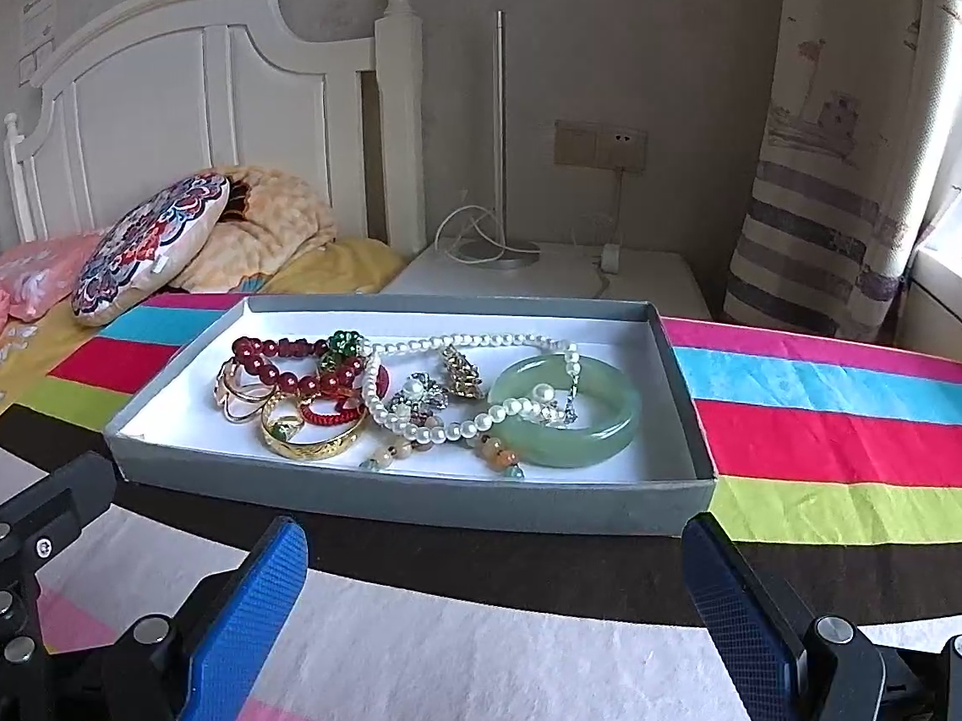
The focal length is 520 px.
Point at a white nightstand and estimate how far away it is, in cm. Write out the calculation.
Position in the image: (565, 271)
Edges: (412, 262), (697, 286)
Span in the image = √((697 - 412)² + (286 - 262)²) = 286 px
True span ≈ 50.5 cm
Distance from the camera = focal length × true span / span in the image = 520 × 50.5 / 286 = 91.8 cm
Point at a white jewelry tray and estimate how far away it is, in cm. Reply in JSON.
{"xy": [249, 474], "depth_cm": 20.7}
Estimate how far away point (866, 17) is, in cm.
42.4
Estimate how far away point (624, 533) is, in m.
0.206
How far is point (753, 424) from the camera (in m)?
0.272
